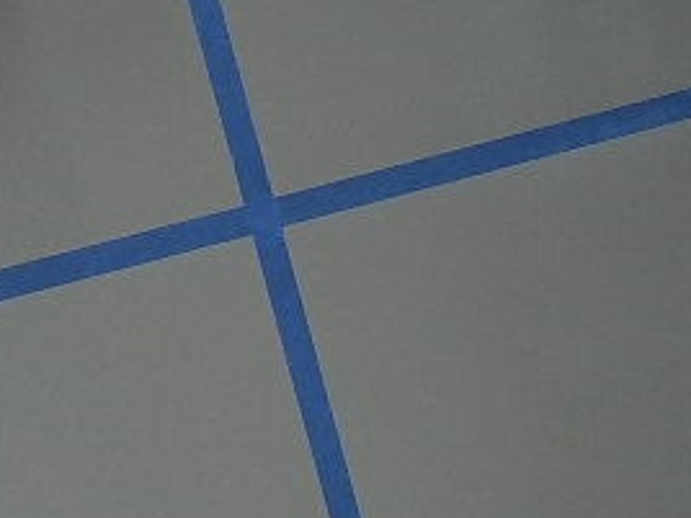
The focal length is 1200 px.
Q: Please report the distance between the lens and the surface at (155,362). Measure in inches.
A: 15.5 inches.
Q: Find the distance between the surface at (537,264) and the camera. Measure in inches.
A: 16.0 inches.
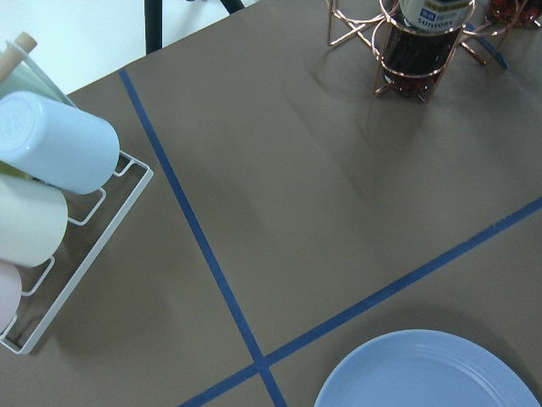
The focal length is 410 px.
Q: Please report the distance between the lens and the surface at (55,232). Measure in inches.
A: 14.0 inches.
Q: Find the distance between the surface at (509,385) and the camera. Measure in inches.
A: 14.1 inches.
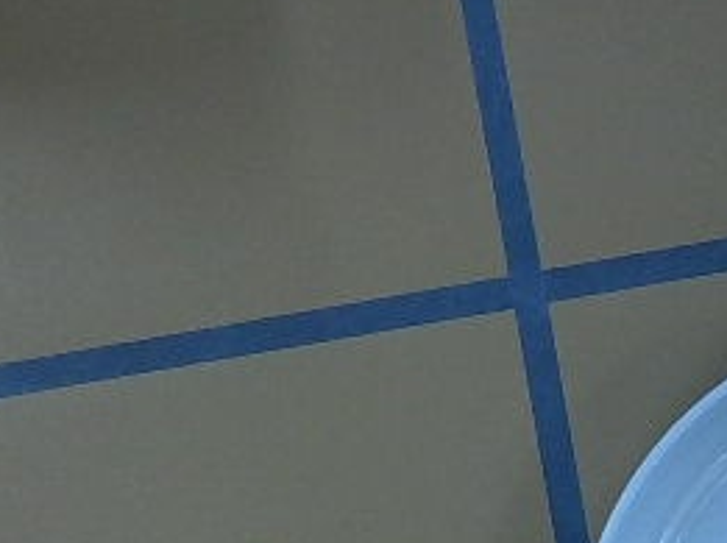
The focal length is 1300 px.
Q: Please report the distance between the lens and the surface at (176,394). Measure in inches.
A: 15.5 inches.
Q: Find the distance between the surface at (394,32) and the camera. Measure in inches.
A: 15.9 inches.
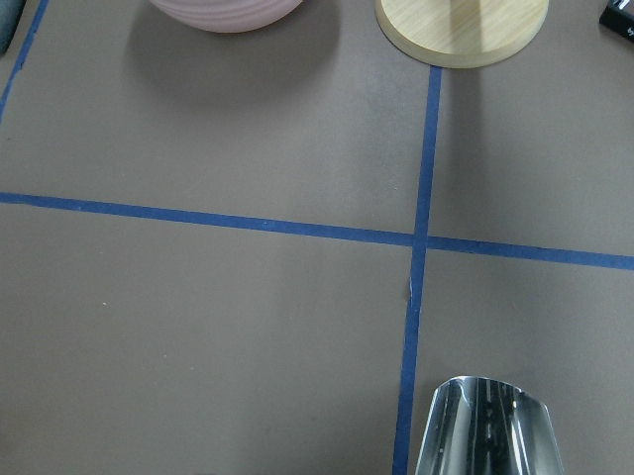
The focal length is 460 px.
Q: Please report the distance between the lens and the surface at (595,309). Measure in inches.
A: 12.8 inches.
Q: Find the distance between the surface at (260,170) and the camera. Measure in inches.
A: 15.2 inches.
